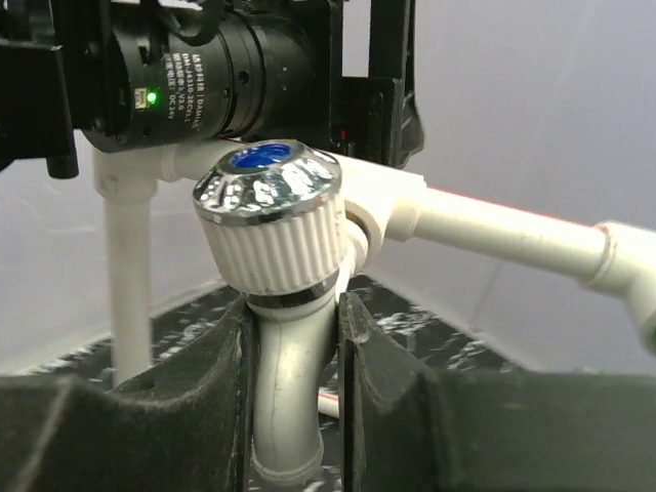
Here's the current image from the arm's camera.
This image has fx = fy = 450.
Q1. In the actual world, point (505, 50) is how far from point (546, 50)?
A. 9.1 centimetres
B. 5.5 centimetres
A1. B. 5.5 centimetres

Q2. Camera distance of point (378, 36)?
A. 5.8 centimetres
B. 11.5 centimetres
C. 22.7 centimetres
A2. C. 22.7 centimetres

Q3. Less than 10 centimetres between the lens and point (193, 141)?
A. No
B. Yes
A3. A. No

Q4. Camera distance of point (200, 291)?
A. 156.8 centimetres
B. 73.2 centimetres
A4. B. 73.2 centimetres

Q5. What's the range from the camera to point (654, 147)?
A. 55.8 centimetres
B. 26.8 centimetres
A5. A. 55.8 centimetres

Q6. Would you say point (505, 50) sits under 30 centimetres away from the camera?
A. No
B. Yes
A6. A. No

